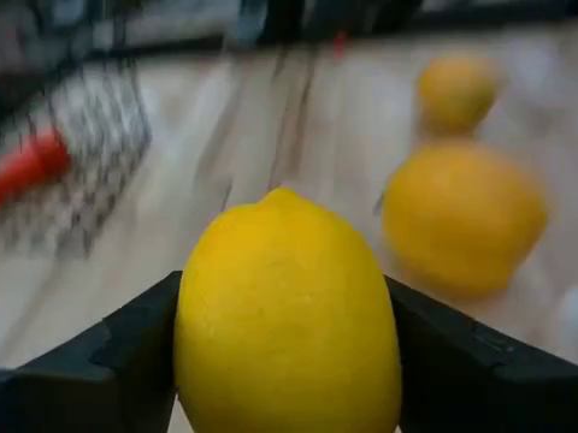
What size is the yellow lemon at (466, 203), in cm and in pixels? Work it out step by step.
Real span: about 8.1 cm
Edges: (426, 277), (495, 153)
Span in pixels = sqrt((495 - 426)^2 + (277 - 153)^2) = 142 px
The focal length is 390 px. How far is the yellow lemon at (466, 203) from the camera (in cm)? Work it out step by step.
Distance = focal length * real span / span in pixels = 390 * 8.1 / 142 = 22.2 cm
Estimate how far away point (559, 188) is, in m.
0.284
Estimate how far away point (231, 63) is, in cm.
55.4
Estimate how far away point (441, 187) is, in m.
0.212
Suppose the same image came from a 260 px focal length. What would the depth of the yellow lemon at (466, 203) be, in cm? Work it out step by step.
Distance = focal length * real span / span in pixels = 260 * 8.1 / 142 = 14.8 cm
